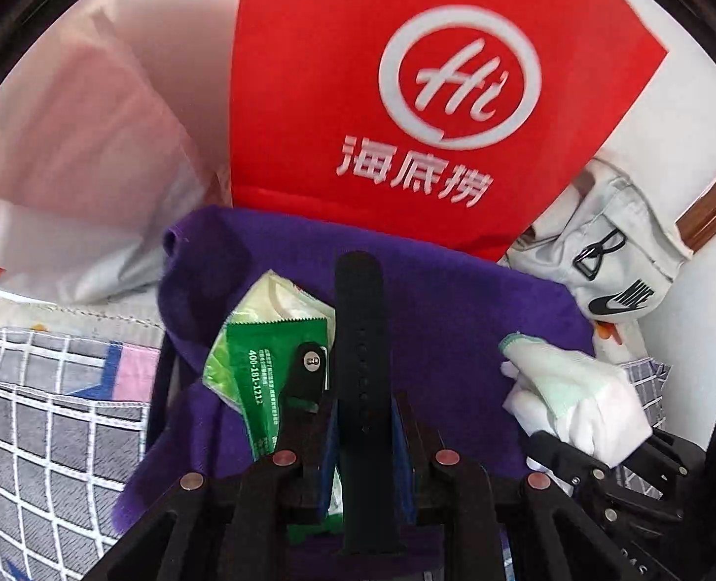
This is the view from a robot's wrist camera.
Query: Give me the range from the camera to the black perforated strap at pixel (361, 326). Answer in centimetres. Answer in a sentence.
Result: The range from the camera to the black perforated strap at pixel (361, 326) is 11.8 cm.
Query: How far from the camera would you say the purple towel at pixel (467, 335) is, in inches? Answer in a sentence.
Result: The depth of the purple towel at pixel (467, 335) is 8.9 in.
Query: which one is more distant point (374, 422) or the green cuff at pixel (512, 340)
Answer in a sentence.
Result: Of point (374, 422) and the green cuff at pixel (512, 340), the one sitting further away is the green cuff at pixel (512, 340).
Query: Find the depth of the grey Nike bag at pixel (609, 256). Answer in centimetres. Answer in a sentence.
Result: From the lens, the grey Nike bag at pixel (609, 256) is about 22.5 cm away.
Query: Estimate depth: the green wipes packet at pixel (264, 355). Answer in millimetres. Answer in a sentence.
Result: The estimated depth of the green wipes packet at pixel (264, 355) from the camera is 140 mm.
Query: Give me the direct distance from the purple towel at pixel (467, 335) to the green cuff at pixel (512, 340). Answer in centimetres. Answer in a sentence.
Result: distance from the purple towel at pixel (467, 335) to the green cuff at pixel (512, 340) is roughly 6.4 cm
